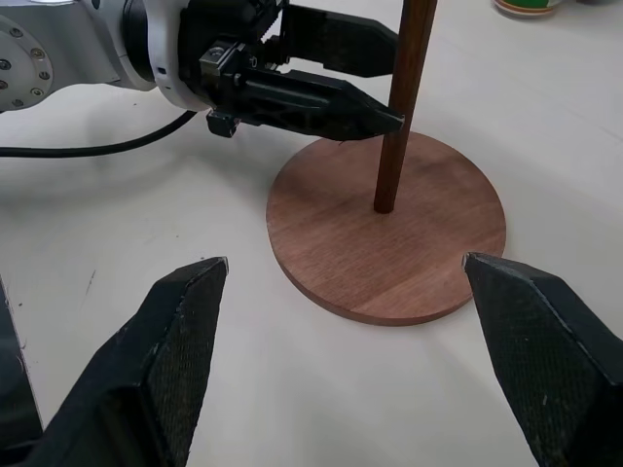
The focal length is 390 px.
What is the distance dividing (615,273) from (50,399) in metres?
0.306

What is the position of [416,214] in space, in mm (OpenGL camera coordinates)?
(65, 11, -229)

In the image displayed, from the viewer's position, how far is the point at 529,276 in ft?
0.249

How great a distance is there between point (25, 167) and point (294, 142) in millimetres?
191

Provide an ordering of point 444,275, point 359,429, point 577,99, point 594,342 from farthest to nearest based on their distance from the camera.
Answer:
1. point 577,99
2. point 444,275
3. point 359,429
4. point 594,342

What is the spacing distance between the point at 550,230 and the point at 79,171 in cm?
31.1

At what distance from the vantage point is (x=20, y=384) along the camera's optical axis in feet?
0.625

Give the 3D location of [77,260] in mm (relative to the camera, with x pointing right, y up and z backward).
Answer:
(-137, -16, -228)

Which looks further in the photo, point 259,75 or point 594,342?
point 259,75

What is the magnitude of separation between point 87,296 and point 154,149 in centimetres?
11.5

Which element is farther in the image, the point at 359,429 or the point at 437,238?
the point at 437,238

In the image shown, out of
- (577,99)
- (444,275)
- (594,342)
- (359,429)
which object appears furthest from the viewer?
(577,99)

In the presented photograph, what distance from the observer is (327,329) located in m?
0.198

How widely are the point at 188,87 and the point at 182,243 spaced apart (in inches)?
3.56

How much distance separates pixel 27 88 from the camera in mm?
196

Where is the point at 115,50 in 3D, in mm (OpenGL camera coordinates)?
(-96, 92, -190)

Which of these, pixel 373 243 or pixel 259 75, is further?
pixel 373 243

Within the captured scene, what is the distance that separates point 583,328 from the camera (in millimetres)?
64

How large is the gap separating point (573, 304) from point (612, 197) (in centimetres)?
23.3

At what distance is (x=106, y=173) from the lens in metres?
0.264

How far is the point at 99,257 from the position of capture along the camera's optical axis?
0.228m

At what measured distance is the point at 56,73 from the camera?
0.640 ft

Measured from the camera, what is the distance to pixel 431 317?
19.6 centimetres
